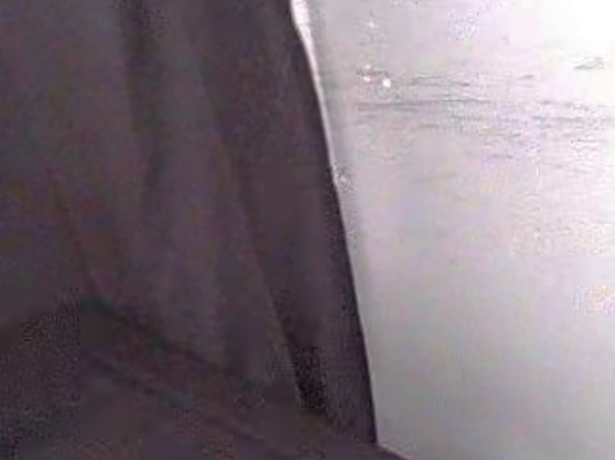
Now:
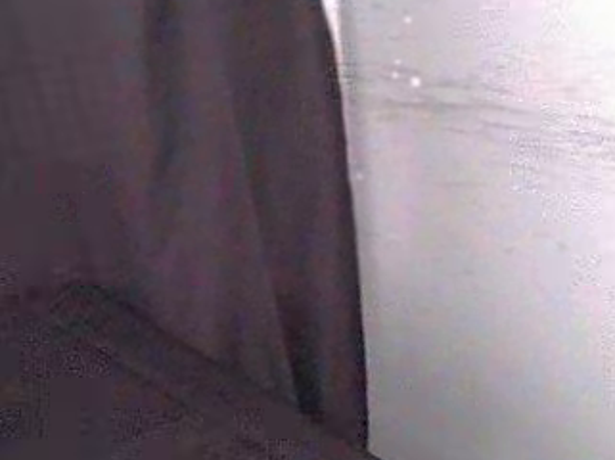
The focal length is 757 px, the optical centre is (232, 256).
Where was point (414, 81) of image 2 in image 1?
[385, 83]
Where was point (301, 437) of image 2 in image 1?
[291, 427]
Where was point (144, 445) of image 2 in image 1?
[144, 446]
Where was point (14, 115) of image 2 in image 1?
[7, 147]
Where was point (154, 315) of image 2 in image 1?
[157, 328]
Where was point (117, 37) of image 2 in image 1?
[99, 65]
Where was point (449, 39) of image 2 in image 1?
[412, 39]
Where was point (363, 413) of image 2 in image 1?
[369, 410]
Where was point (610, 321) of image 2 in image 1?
[590, 296]
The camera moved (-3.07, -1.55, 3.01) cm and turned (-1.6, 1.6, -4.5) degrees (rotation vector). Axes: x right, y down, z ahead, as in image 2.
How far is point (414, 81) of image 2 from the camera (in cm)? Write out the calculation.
In image 1: (385, 83)
Lens distortion: small
Corrected for the turn = (385, 83) rotated by (1.6, -1.6, 4.5) degrees = (378, 73)
Shift in x = 378 - 414 = -36 px
Pixels from centre = 378 - 232 = 146 px
Depth = (focal length · move right - pixels from centre · move ahead) / shift = (757 · (-3.07) - 146 · 3.01) / (-36) = (-2323.99 - 439.46) / (-36) = -2763.45 / (-36) = 76.8 cm
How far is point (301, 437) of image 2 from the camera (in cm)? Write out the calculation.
In image 1: (291, 427)
Lens distortion: small
Corrected for the turn = (291, 427) rotated by (1.6, -1.6, 4.5) degrees = (257, 408)
Shift in x = 257 - 301 = -44 px
Pixels from centre = 257 - 232 = 25 px
Depth = (focal length · move right - pixels from centre · move ahead) / shift = (757 · (-3.07) - 25 · 3.01) / (-44) = (-2323.99 - 75.25) / (-44) = -2399.24 / (-44) = 54.5 cm
